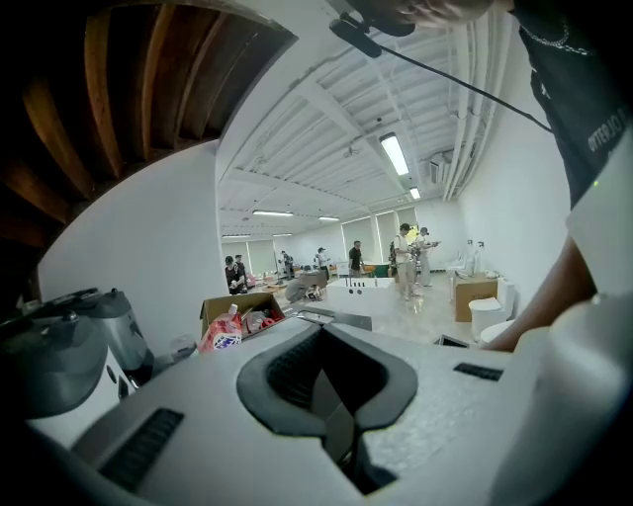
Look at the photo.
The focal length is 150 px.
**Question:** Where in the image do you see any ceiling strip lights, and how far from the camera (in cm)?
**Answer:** <395, 153>, 161cm

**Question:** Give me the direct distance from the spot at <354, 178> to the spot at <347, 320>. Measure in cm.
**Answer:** Roughly 296cm in a straight line.

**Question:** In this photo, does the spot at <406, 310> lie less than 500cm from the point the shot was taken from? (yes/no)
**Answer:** Yes

